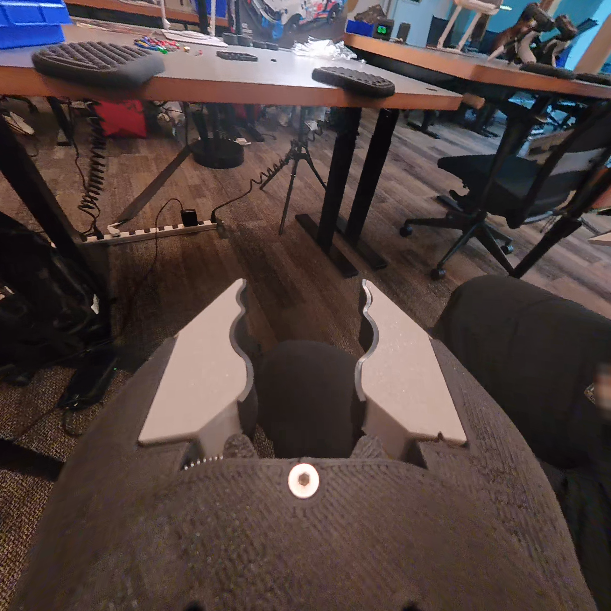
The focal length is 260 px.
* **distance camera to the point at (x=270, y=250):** 132 centimeters
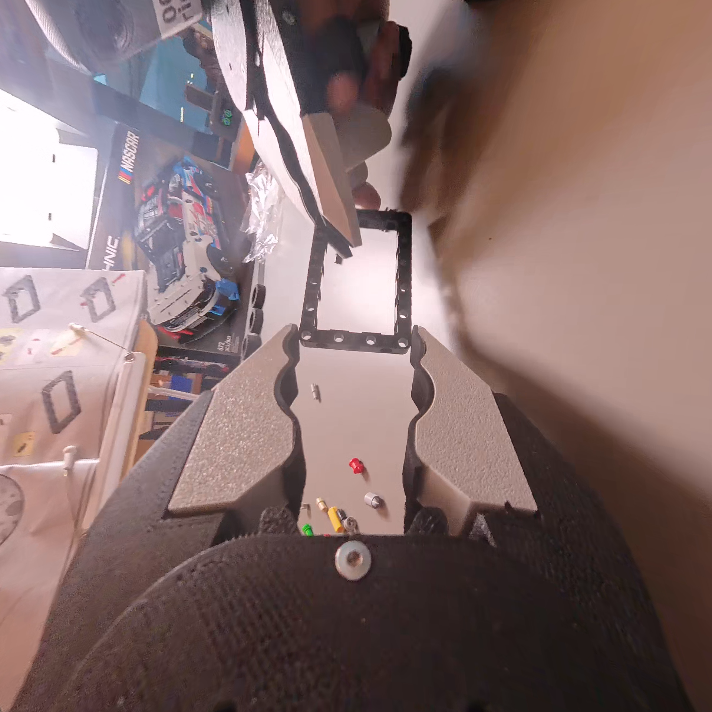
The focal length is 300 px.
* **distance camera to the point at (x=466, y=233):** 15 centimeters
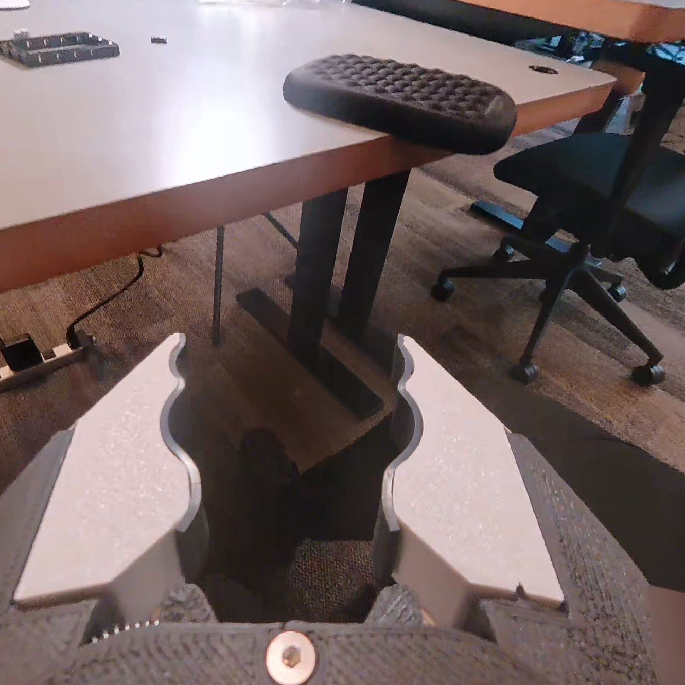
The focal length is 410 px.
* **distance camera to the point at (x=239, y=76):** 38 centimeters
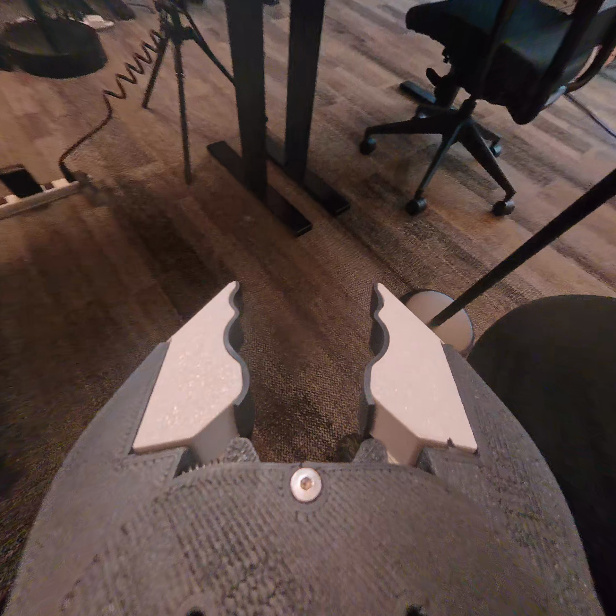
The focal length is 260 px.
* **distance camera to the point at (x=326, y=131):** 121 centimeters
